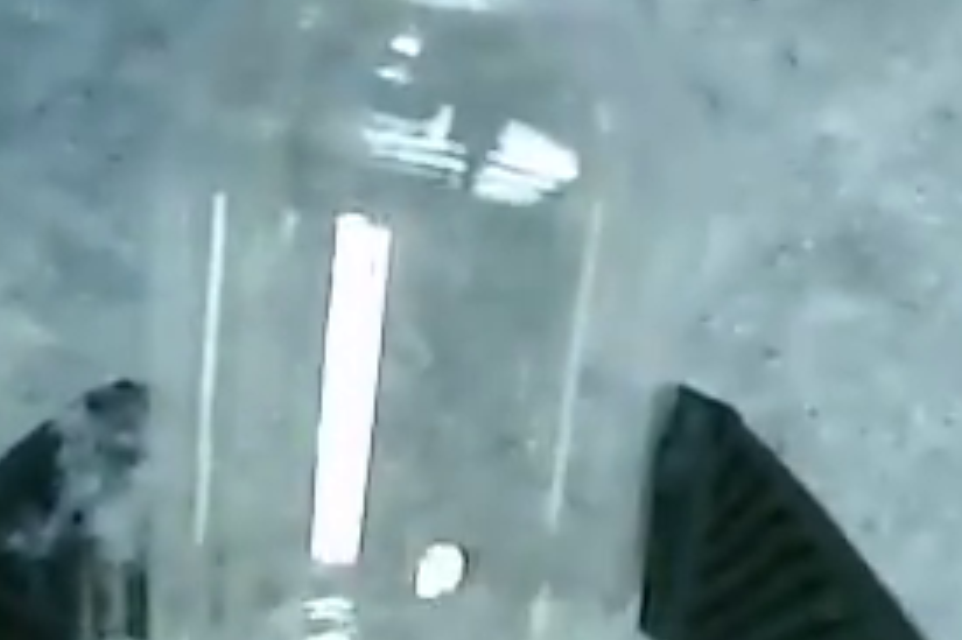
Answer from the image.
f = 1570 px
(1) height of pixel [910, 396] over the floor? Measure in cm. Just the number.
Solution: 0.0
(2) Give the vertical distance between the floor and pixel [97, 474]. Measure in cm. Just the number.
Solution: 2.8
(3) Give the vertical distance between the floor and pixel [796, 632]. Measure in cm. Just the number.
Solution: 4.3
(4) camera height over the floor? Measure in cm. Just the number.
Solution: 12.4
